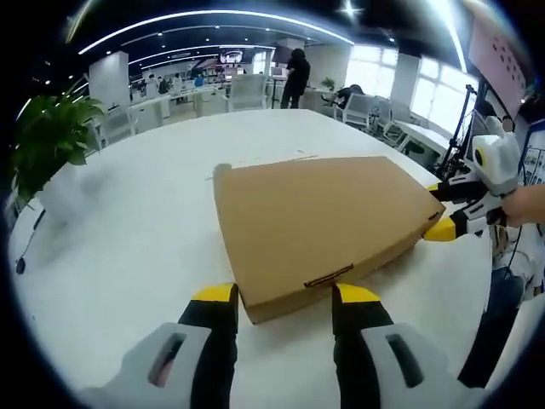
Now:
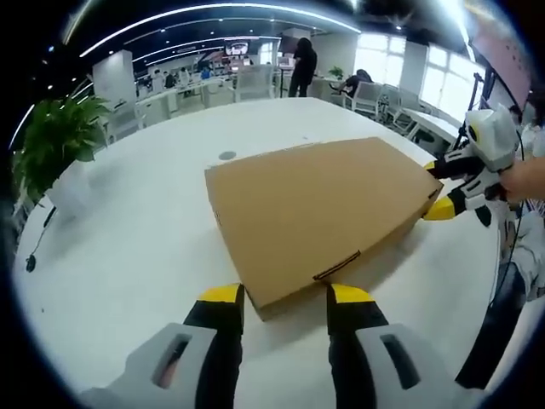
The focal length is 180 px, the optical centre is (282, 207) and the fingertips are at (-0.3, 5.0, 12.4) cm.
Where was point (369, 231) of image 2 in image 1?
[366, 246]
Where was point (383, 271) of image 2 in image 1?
[381, 286]
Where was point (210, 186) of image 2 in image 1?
[217, 189]
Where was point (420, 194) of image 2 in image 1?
[420, 215]
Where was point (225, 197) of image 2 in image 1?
[229, 202]
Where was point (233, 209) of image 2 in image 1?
[236, 214]
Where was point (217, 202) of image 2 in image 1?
[222, 206]
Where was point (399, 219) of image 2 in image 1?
[397, 237]
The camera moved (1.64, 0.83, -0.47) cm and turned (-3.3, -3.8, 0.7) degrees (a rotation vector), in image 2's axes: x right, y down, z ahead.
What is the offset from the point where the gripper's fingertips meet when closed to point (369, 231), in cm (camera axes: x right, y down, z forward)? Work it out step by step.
Match in image 1: (366, 246)
Lens distortion: too large to triangulate
Depth: about 13.6 cm
Right of the camera: about 7.2 cm
Down from the camera: about 2.0 cm
From the fingertips = (right, down, depth) - fingertips = (7.2, 2.0, 13.6) - (-0.3, 5.0, 12.4) = (7.5, -3.0, 1.2) cm
If I closed now, would that point be between the fingertips? no
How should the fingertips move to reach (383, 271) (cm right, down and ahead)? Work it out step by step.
Match in image 1: (381, 286)
Lens distortion: too large to triangulate
Depth: about 19.9 cm
Right of the camera: about 13.3 cm
Down from the camera: about 8.4 cm
From the fingertips = (right, down, depth) - fingertips = (13.3, 8.4, 19.9) - (-0.3, 5.0, 12.4) = (13.6, 3.4, 7.5) cm
If I closed now, would that point be between the fingertips? no
